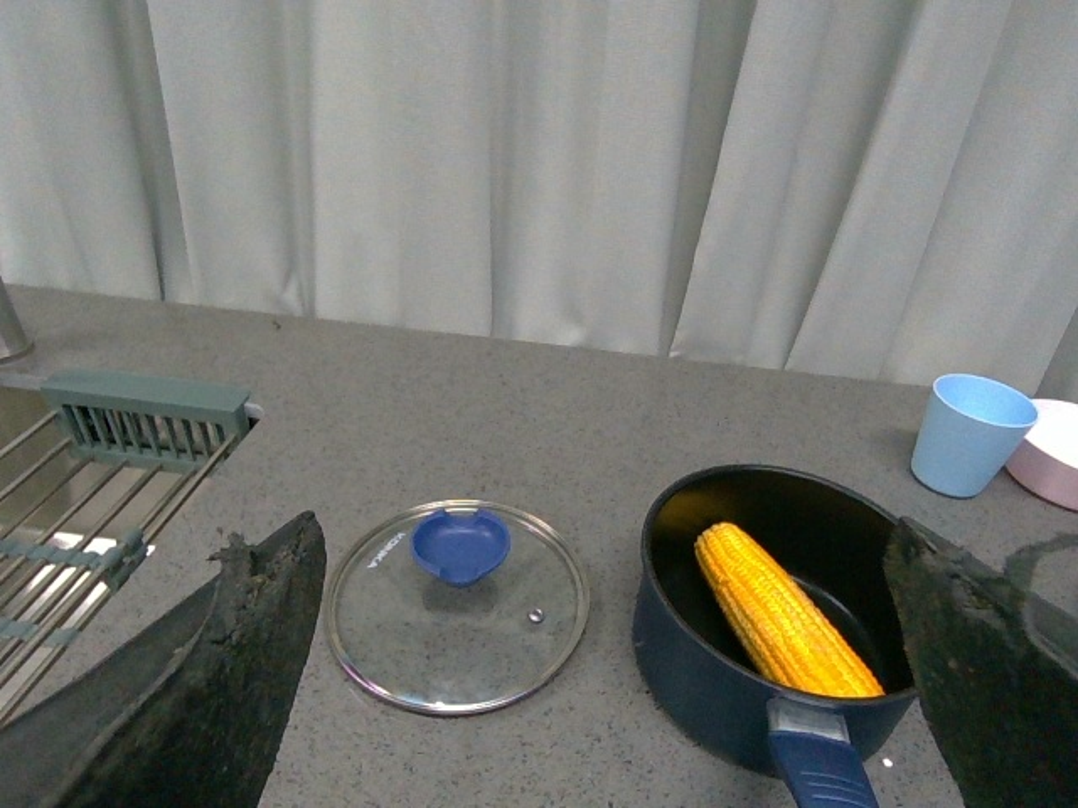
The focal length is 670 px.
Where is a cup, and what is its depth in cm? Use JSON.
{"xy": [979, 419], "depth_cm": 51.3}
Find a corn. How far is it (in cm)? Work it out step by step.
Location: (795, 647)
Edges: (748, 651), (809, 599)
Size in the image = sqrt((809 - 748)**2 + (651 - 599)**2) = 80 px
Actual size ~ 4.5 cm
Depth = focal length * actual size / size in the image = 670 * 4.5 / 80 = 37.7 cm
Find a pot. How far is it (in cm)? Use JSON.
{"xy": [821, 529], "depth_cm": 43.8}
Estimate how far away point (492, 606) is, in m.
0.44
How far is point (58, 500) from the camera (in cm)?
59.8
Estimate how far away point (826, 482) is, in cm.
42.6
